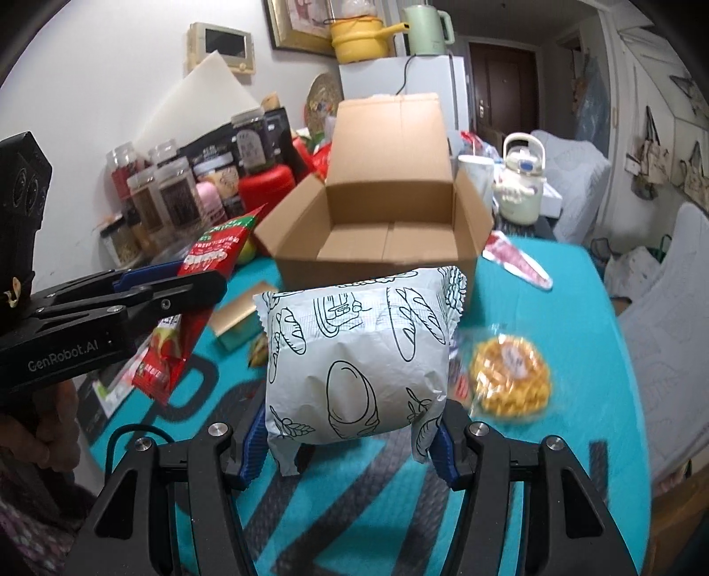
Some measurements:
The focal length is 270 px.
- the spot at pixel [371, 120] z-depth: 46.9 centimetres
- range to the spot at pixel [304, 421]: 8.3 centimetres
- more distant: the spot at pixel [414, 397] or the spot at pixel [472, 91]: the spot at pixel [472, 91]
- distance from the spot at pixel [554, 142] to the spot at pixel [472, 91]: 314.8 centimetres
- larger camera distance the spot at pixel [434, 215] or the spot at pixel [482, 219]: the spot at pixel [434, 215]
